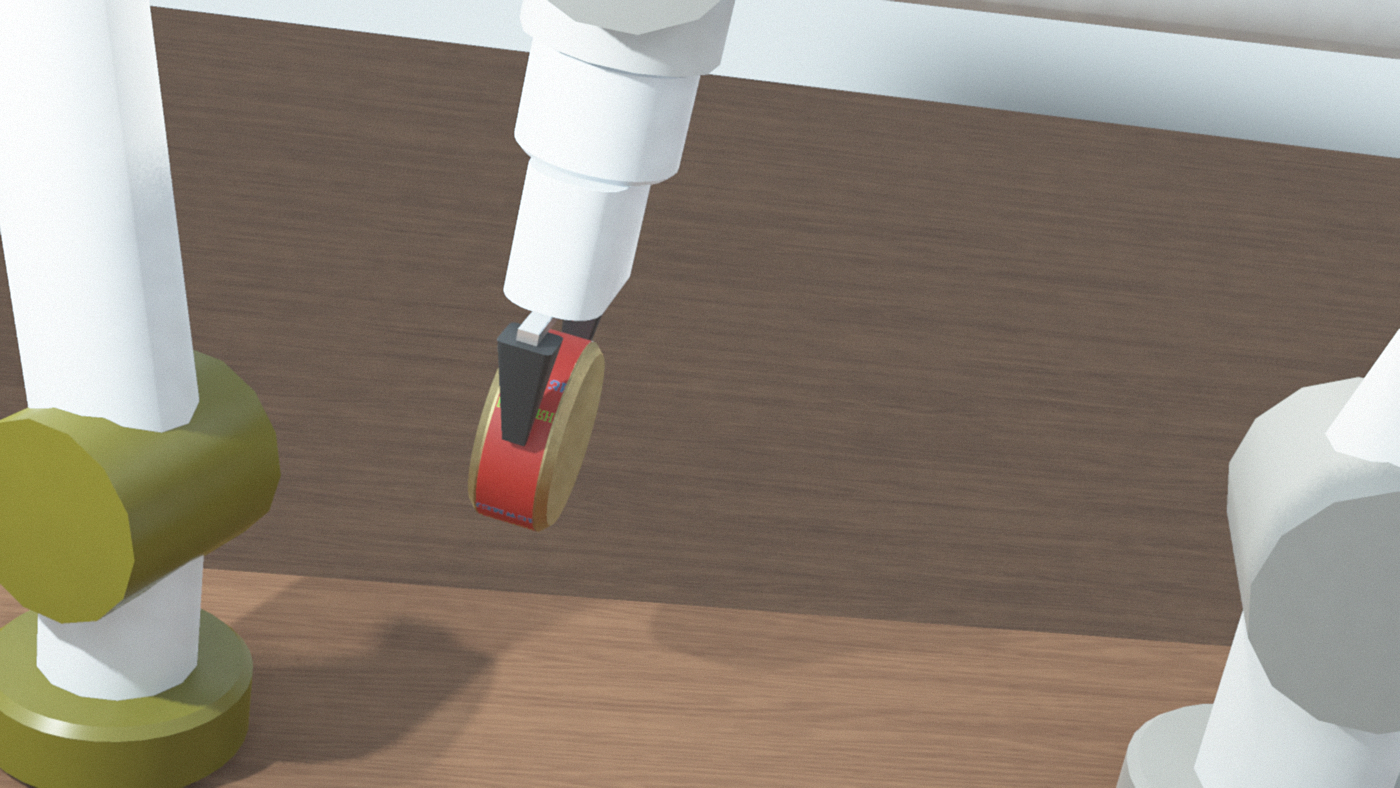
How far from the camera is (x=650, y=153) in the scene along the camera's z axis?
2.531 feet

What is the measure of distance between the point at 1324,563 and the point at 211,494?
42.7cm

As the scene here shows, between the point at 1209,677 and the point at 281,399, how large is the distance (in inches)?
89.72

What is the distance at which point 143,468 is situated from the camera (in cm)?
73.5

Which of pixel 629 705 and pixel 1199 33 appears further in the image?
pixel 629 705

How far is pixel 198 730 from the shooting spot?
30.93 inches

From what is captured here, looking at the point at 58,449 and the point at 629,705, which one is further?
the point at 629,705

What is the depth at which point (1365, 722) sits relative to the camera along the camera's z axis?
775 mm

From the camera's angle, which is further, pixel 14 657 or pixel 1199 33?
pixel 14 657

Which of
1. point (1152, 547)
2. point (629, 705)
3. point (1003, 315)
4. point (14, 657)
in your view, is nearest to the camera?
point (14, 657)

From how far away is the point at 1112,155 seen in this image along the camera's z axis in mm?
5135

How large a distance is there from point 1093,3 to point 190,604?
42.0 centimetres

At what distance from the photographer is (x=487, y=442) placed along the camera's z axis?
2.663ft

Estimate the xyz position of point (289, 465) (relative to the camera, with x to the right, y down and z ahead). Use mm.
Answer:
(-601, 105, 2898)

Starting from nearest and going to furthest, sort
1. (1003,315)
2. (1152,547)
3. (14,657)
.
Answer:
(14,657), (1152,547), (1003,315)

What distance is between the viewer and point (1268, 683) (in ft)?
2.649

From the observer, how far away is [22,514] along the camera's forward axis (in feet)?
2.444

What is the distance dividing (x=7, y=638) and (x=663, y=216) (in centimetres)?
338.1

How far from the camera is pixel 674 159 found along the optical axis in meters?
0.786

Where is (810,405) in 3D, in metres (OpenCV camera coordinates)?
(0.189, 0.020, 3.387)

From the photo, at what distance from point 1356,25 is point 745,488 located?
2.384 m

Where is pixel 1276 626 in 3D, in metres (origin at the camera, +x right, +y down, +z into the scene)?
(0.223, 0.090, 0.766)

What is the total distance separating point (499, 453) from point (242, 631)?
0.590 ft
